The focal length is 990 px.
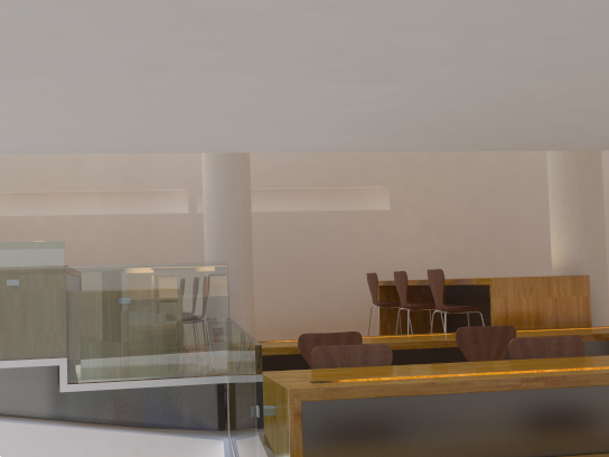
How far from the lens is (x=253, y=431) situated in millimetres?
3891

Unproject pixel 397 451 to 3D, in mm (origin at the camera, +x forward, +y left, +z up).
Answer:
(3751, -353, -843)

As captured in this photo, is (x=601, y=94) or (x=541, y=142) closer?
(x=601, y=94)

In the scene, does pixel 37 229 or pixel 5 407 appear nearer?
pixel 5 407

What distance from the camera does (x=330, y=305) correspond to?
10683 millimetres

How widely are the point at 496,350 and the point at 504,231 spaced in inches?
205

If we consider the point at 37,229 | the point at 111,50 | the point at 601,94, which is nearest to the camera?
the point at 111,50

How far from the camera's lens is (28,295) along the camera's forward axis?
6.46m

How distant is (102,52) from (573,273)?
7.21m

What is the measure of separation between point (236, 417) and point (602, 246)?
3.75 m

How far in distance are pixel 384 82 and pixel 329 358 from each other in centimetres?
351

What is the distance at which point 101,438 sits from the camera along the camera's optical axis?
6501mm

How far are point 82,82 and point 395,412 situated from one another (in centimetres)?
282

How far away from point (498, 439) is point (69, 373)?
3.52m

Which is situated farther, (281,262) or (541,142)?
(281,262)

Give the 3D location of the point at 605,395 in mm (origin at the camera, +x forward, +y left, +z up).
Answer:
(3920, -1184, -659)

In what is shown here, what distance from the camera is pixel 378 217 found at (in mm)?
10844

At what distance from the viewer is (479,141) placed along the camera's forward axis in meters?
1.76

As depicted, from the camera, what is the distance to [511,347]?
188 inches

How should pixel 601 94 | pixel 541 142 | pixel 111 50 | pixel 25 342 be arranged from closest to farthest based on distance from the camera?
pixel 111 50 → pixel 601 94 → pixel 541 142 → pixel 25 342

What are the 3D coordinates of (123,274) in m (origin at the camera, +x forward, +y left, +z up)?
(6.63, 1.21, -0.31)

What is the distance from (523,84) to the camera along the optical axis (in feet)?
4.08

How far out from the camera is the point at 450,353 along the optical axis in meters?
7.04
